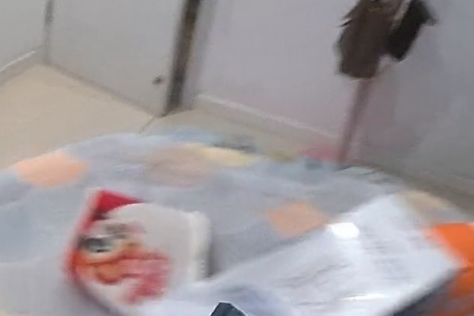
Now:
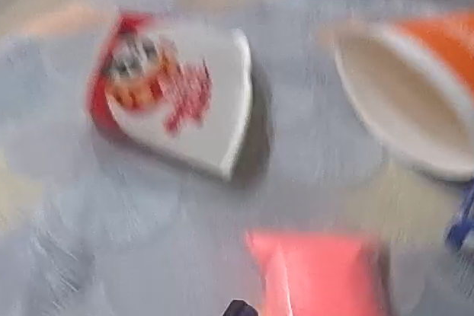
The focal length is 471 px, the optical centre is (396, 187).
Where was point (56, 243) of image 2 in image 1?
out of view
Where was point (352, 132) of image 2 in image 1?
hidden
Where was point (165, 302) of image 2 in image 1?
out of view
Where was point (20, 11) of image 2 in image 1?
[14, 93]
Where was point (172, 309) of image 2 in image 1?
out of view
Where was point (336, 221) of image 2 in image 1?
out of view
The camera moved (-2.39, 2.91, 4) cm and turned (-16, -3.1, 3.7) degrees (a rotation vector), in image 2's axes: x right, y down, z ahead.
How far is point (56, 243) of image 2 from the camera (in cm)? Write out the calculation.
Match in image 1: out of view, so can't triangulate
Estimated depth ≈ 14.8 cm
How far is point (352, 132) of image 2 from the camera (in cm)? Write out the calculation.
Match in image 1: hidden, so can't triangulate
Estimated depth ≈ 24.0 cm
